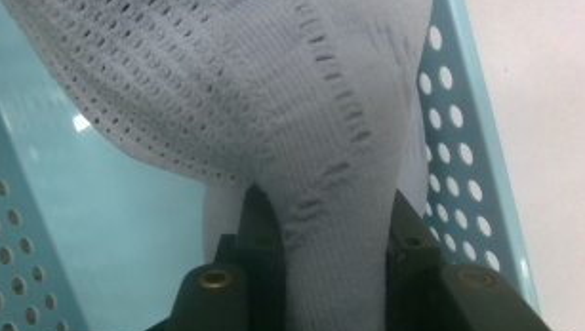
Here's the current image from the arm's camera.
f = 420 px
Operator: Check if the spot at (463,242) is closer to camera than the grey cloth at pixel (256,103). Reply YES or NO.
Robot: NO
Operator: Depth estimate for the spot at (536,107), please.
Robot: That's 0.239 m.
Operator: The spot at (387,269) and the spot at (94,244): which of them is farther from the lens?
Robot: That's the spot at (94,244).
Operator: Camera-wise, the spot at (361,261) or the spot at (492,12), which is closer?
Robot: The spot at (361,261) is closer to the camera.
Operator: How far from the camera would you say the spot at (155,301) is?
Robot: The spot at (155,301) sits about 0.223 m away.
